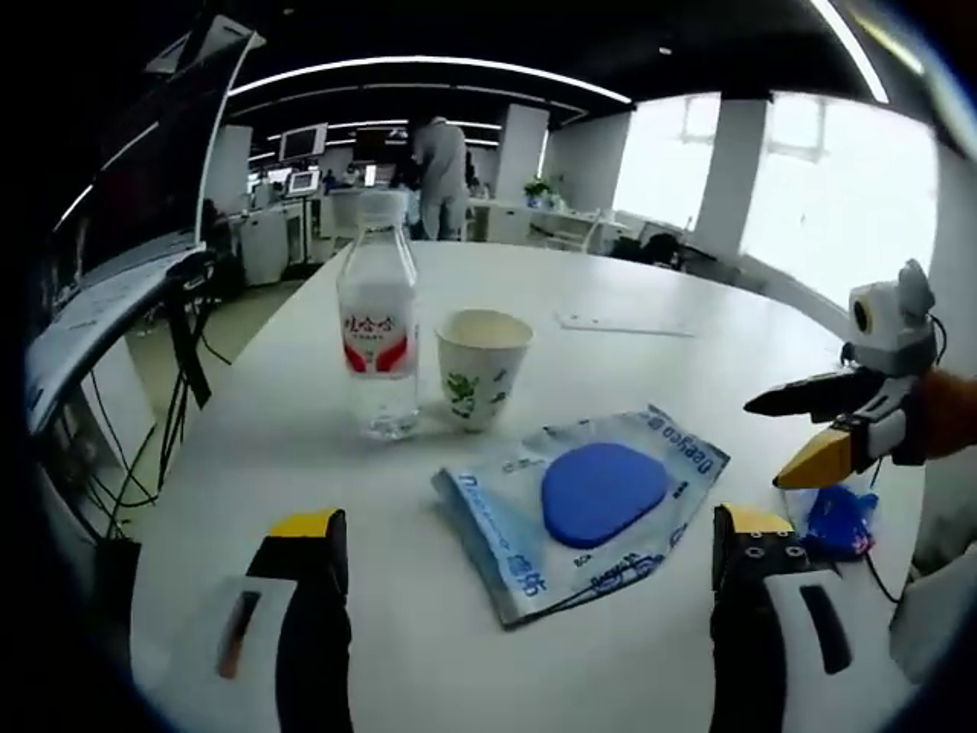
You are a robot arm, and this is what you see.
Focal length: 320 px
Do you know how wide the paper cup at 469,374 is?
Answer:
Around 5.8 cm
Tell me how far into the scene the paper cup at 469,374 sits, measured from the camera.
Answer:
Around 22.5 cm
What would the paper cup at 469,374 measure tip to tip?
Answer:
Around 9.4 cm
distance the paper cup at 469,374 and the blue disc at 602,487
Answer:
Around 12.3 cm
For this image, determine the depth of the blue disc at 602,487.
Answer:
Around 21.4 cm
